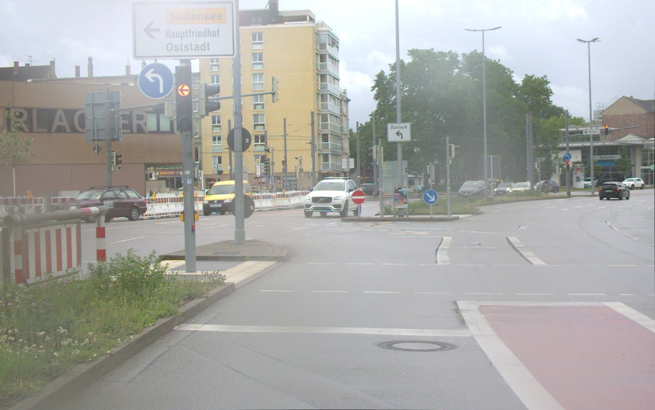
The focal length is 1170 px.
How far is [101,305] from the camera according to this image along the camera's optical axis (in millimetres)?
12369

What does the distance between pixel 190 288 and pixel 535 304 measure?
4.38 metres

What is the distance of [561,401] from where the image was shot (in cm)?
824

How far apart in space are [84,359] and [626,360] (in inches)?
184

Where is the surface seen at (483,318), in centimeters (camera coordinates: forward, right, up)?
(1319, 178, -132)

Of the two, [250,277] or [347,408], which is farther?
[250,277]

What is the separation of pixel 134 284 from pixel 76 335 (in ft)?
11.4

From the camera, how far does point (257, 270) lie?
65.9 feet

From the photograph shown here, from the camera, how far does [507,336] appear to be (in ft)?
39.0

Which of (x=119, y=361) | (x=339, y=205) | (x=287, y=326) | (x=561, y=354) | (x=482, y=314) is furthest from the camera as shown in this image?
(x=339, y=205)

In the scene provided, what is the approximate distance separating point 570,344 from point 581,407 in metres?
3.24

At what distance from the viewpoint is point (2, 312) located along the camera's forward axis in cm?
1133

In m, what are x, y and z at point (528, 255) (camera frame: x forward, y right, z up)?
(24.96, 4.33, -1.16)

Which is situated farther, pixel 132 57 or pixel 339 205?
pixel 339 205

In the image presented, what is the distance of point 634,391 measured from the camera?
8792mm

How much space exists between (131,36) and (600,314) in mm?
9275

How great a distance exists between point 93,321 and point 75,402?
3067 millimetres

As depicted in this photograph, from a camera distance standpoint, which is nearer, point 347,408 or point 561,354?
point 347,408

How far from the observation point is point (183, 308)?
39.8 feet

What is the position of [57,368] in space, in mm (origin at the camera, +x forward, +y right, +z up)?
(8226, -1882, -1170)

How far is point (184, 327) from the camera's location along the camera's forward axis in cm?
1188

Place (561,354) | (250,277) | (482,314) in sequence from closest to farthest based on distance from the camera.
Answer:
1. (561,354)
2. (482,314)
3. (250,277)

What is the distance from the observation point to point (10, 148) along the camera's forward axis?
58.9m
